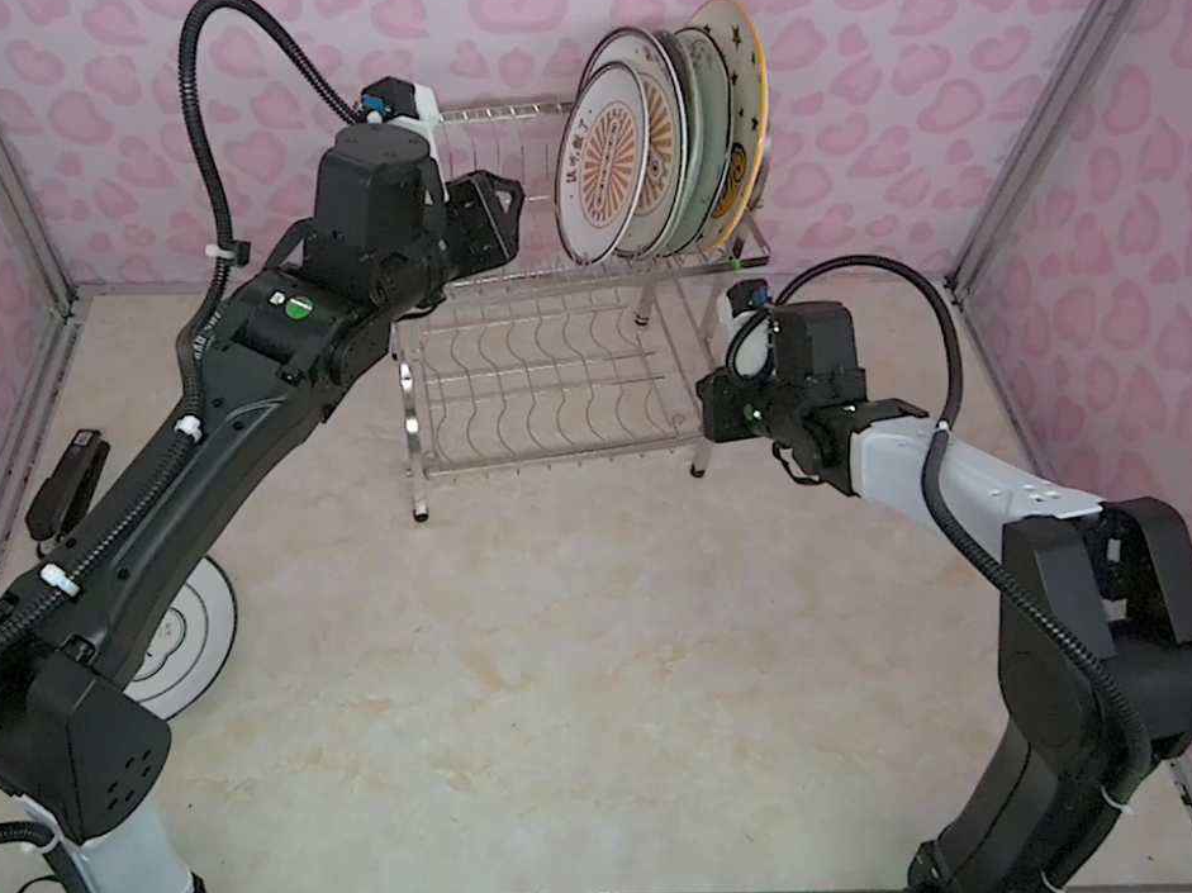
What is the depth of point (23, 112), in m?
1.066
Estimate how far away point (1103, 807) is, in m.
0.533
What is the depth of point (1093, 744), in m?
0.487
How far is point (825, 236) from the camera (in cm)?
121.5
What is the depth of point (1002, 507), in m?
0.554
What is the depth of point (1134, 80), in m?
0.964
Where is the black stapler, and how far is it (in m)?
(51, 516), 0.954 m
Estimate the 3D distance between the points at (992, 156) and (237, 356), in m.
0.996
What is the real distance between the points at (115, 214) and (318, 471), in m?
0.428
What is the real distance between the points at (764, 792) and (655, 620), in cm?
17.8
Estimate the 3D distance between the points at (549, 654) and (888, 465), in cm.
39.6
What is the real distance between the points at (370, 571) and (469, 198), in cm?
48.2
